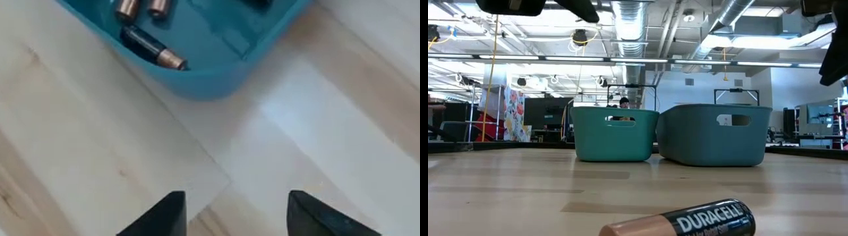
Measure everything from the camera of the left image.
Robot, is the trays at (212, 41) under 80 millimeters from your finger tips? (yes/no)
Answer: No.
